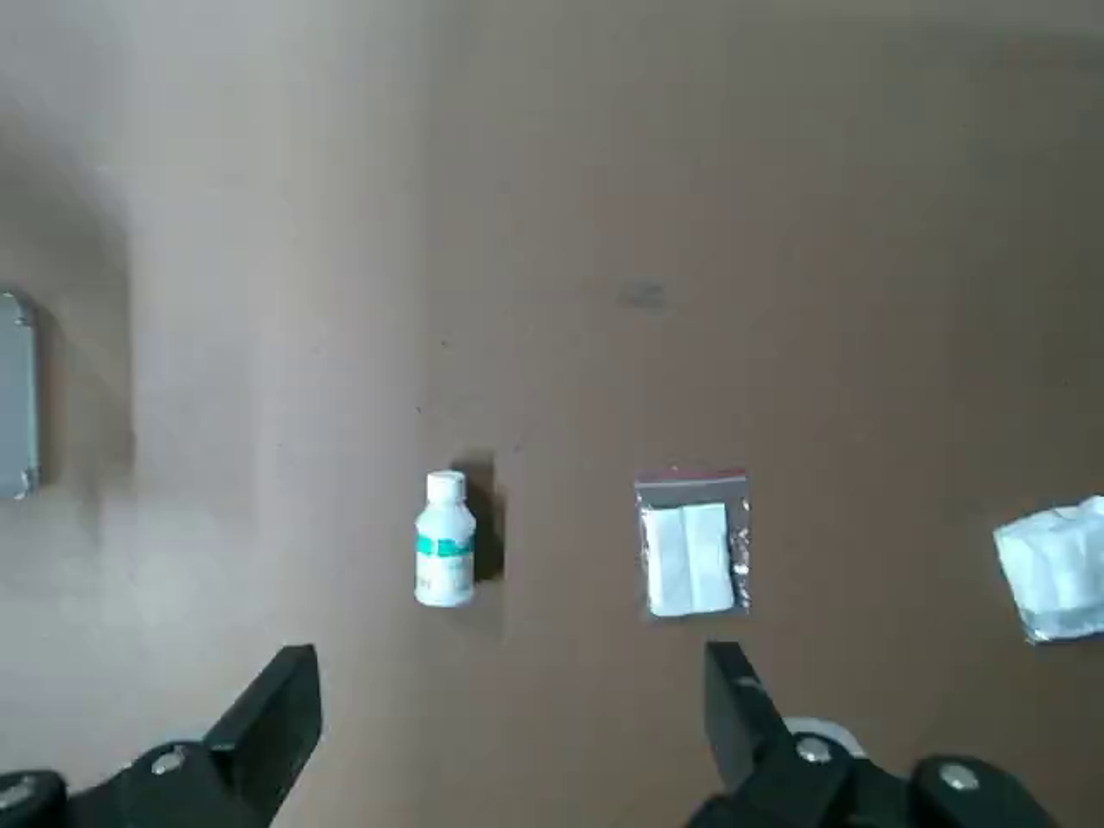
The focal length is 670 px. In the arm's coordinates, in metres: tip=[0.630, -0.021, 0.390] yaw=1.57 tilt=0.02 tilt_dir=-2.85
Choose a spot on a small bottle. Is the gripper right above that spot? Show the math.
Small bottle: pixel (445, 525)
Going straight down, the gripper lands at: (548, 440)
Gap right in the picture ≈ -0.078 m
Gap up in the picture ≈ -0.059 m
Picture right, in the arm's axes = (cos(yaw), sin(yaw)) = (cos(1.57), sin(1.57)) = (0.001, 1.000)
Picture up, in the arm's axes = (-sin(yaw), cos(yaw)) = (-1.000, 0.001)
Move = gap right × picture right + gap up × picture up = -0.078 × (0.001, 1.000) + (-0.059) × (-1.000, 0.001) = (0.059, -0.078) m
New position = tip + move = (0.630, -0.021) + (0.059, -0.078) = (0.689, -0.099) m
Length of the move = √(0.059² + (-0.078)²) = 0.098 m
Lined up (within 0.02 m)? 0.098 ≥ 0.02, so no
